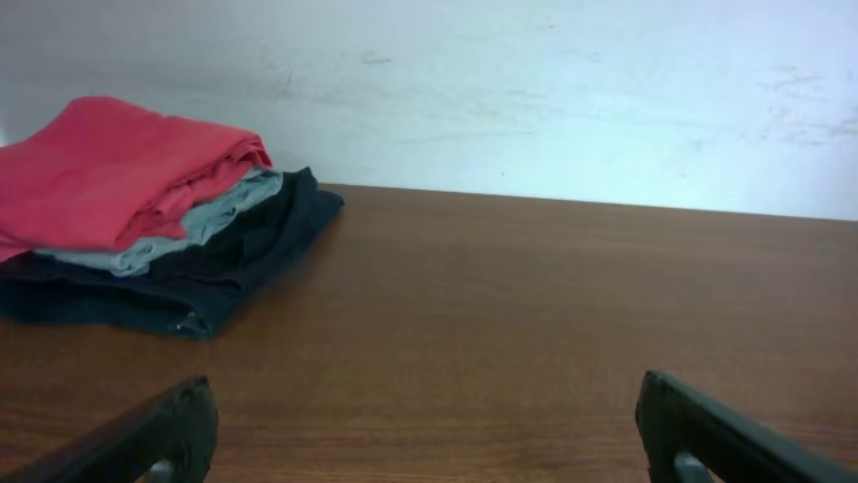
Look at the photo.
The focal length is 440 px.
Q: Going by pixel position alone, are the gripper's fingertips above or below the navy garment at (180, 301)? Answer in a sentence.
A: In the picture, the gripper's fingertips are below the navy garment at (180, 301).
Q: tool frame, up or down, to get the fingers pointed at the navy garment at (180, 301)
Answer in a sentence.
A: Shift down.
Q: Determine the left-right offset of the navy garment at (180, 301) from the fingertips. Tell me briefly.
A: 18.8 cm to the left, approximately.
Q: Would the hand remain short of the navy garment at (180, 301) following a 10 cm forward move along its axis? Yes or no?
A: Yes
